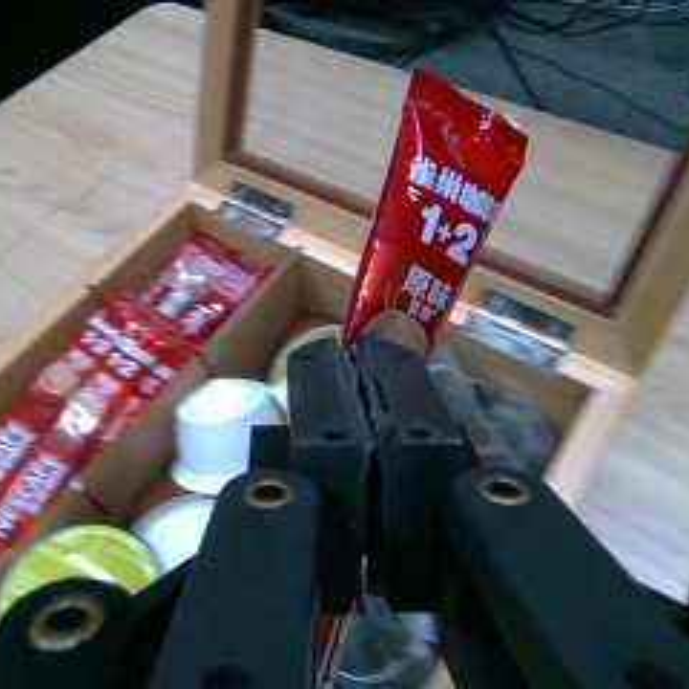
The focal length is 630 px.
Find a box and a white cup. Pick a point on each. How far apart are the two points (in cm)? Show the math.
Box: pixel (578, 334), depth ≈ 23.7 cm
White cup: pixel (228, 406), depth ≈ 24.2 cm
Gap in the image plane ≈ 13.7 cm
Depth gap = 24.2 − 23.7 = 0.5 cm
Distance = √(gap in the image plane² + depth gap²) = √(13.7² + 0.5²) = 13.7 cm
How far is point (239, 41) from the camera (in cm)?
28.0
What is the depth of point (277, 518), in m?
0.065
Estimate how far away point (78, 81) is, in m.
0.529
